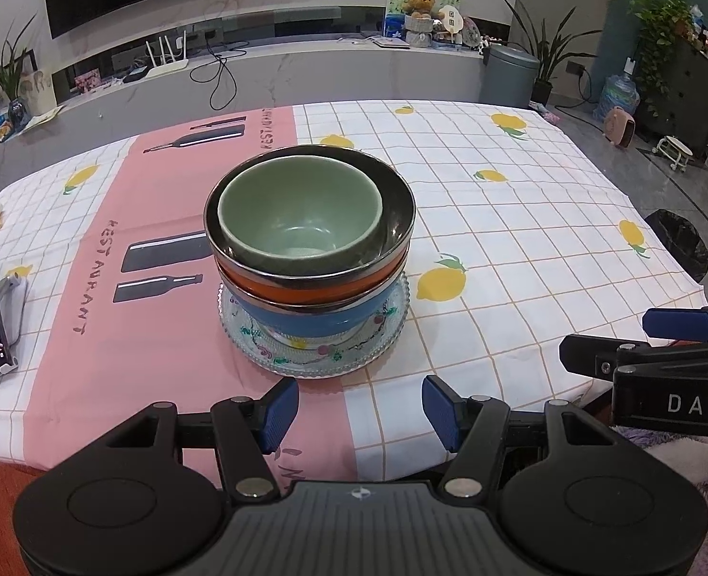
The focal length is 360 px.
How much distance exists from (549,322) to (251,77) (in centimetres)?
155.7

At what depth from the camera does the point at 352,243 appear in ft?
0.62

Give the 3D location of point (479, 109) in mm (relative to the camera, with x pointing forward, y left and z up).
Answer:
(630, -253, 367)

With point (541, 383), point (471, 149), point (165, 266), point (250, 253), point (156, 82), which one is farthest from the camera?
point (156, 82)

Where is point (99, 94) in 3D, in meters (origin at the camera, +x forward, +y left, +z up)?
(1.176, 1.209, 0.931)

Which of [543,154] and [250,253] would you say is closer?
[250,253]

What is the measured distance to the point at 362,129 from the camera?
0.53m

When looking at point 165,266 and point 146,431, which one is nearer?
point 146,431

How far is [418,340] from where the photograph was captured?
0.28m

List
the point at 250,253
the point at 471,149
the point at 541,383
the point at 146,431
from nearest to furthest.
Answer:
1. the point at 146,431
2. the point at 250,253
3. the point at 541,383
4. the point at 471,149

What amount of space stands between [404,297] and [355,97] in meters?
1.54

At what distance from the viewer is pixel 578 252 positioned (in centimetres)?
36.7

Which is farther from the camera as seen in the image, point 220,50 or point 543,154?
point 220,50

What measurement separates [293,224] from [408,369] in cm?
13.8

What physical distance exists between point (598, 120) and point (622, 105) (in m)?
0.25

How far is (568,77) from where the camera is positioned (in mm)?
1796

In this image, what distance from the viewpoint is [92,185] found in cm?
44.5

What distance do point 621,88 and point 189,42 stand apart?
2649mm

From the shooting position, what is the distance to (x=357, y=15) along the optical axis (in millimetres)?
1449

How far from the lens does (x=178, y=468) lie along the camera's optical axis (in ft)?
0.20

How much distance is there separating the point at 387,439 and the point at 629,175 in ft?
6.54

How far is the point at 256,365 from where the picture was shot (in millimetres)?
265

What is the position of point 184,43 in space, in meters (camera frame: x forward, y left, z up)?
(1.258, 0.815, 1.179)
